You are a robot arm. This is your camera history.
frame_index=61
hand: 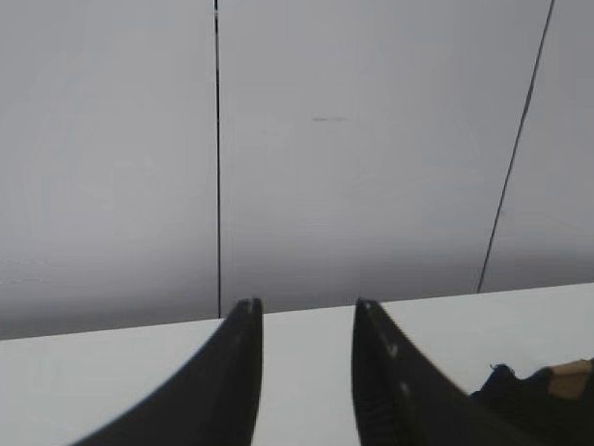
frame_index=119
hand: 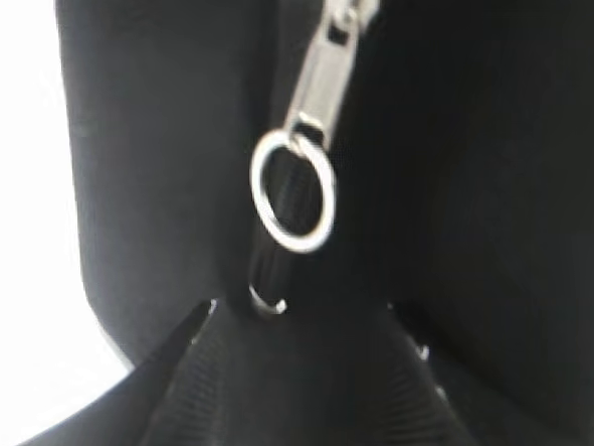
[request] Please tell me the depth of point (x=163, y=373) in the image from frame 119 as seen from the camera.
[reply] Roughly 83 millimetres.
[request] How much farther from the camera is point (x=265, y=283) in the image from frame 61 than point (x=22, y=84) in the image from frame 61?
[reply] Something like 175 millimetres.
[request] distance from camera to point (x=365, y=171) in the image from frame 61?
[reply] About 618 millimetres.
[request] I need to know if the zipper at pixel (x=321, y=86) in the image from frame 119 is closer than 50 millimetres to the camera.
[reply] No.
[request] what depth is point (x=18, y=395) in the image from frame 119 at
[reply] 173 millimetres from the camera.
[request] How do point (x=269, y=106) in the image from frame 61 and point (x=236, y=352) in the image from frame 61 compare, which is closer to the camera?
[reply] Point (x=236, y=352) in the image from frame 61 is closer.
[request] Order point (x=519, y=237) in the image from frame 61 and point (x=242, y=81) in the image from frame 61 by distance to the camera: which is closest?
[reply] The closer one is point (x=242, y=81) in the image from frame 61.
